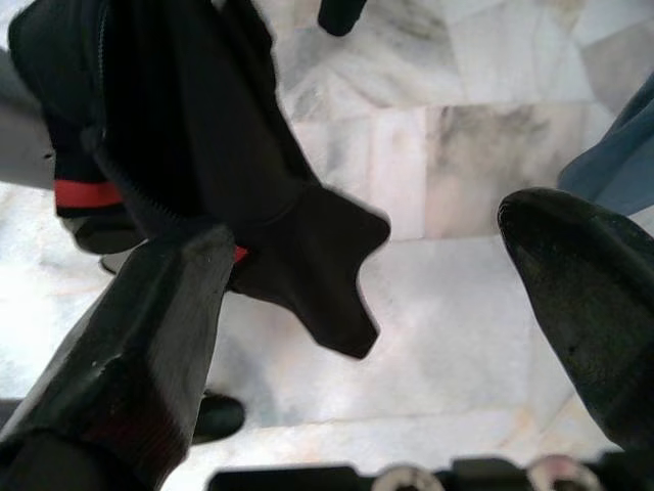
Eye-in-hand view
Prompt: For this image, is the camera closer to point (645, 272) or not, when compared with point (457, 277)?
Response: Yes

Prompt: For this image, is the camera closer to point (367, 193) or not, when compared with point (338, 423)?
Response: No

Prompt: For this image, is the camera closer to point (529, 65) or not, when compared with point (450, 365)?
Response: No

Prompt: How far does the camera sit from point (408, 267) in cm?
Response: Around 75.1 cm

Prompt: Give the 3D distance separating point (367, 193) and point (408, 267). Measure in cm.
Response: Around 16.2 cm

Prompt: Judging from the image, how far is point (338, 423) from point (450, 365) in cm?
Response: Around 21.2 cm

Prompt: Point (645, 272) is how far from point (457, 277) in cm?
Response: Around 71.3 cm

